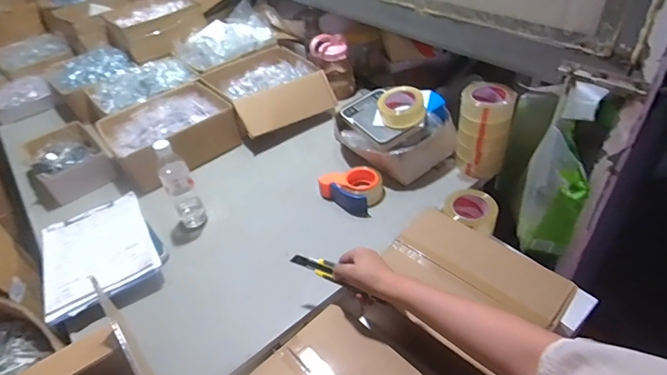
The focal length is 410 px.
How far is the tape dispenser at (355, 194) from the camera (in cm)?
99.5
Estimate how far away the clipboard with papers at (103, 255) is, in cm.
90.0
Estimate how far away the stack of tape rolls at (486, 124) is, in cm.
98.3
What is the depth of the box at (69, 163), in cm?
116.4
